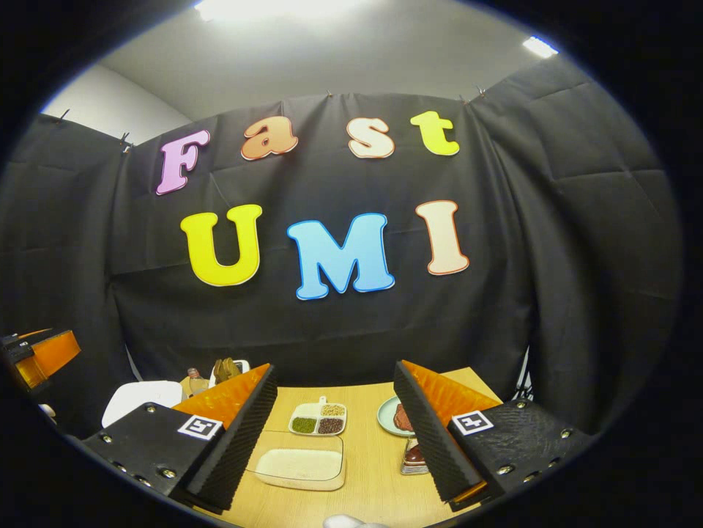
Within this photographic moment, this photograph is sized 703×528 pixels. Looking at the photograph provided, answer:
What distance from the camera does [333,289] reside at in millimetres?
794

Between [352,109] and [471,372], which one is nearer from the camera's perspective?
[471,372]

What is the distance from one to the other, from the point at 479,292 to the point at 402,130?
2.646ft

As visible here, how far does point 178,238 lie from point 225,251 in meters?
0.226

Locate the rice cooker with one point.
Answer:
(137, 400)

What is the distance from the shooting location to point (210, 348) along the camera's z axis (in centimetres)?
73.1

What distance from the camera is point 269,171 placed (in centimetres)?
76.8

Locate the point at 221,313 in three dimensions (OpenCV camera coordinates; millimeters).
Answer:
(-464, 201, 743)

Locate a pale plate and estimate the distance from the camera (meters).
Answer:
(387, 416), 0.512 meters

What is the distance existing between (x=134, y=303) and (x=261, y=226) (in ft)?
2.332

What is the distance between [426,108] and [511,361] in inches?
51.50

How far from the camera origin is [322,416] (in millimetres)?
528

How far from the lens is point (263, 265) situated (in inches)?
30.26

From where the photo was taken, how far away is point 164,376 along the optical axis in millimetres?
690

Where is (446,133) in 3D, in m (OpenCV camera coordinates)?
(0.441, -0.669, 0.858)

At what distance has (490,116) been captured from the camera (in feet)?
2.482

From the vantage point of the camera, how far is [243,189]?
756 millimetres
